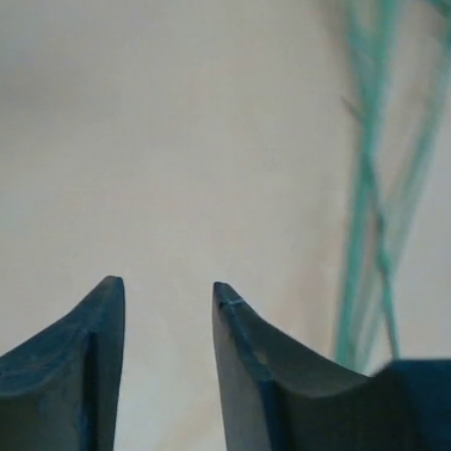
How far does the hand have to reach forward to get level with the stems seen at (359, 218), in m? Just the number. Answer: 0.145
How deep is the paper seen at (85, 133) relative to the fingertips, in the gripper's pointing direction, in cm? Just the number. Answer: 10.3
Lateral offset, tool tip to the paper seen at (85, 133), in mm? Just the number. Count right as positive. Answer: -41
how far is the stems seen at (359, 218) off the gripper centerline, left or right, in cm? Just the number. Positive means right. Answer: 14.0
